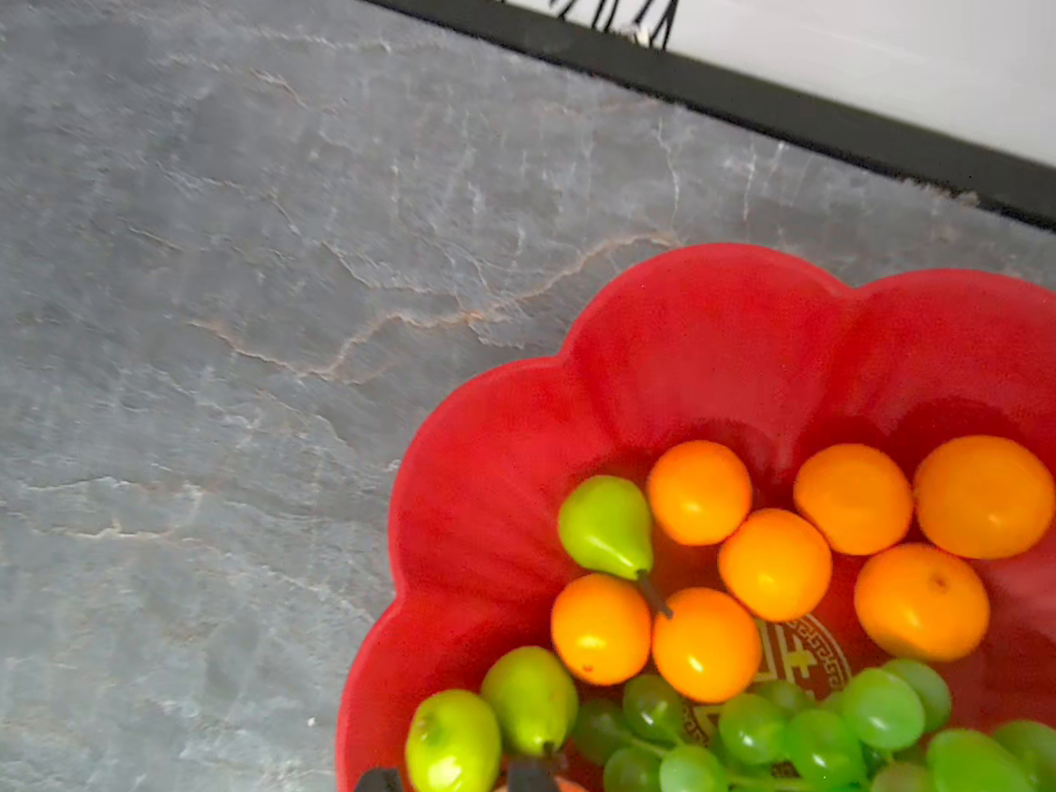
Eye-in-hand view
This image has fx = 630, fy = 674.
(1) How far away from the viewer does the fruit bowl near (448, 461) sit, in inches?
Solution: 8.2 in
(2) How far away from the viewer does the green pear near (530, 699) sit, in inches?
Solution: 7.6 in
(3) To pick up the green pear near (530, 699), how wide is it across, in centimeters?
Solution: 2.6 cm
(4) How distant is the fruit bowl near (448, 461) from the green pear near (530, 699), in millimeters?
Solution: 74 mm
